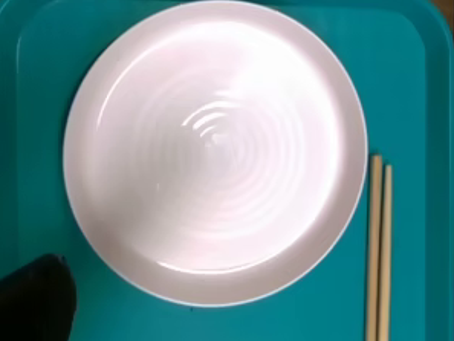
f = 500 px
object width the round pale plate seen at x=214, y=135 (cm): 18.4
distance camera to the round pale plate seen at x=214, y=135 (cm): 31.5
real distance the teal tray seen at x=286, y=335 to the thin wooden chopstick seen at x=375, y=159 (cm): 13.3
